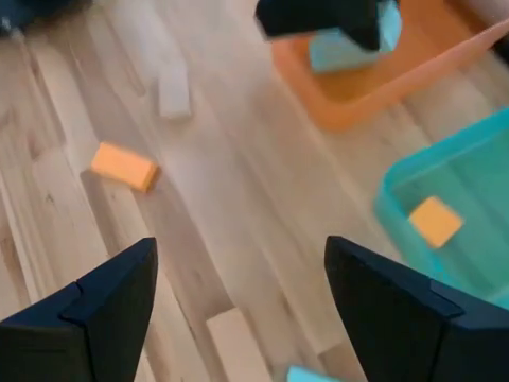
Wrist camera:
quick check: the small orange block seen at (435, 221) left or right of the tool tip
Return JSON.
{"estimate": "right"}
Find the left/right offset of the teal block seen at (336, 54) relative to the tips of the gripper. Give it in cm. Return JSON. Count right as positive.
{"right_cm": 10.6}
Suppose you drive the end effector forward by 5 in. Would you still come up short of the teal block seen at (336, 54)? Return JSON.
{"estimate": true}
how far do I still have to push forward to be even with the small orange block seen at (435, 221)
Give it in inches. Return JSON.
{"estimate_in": 5.7}
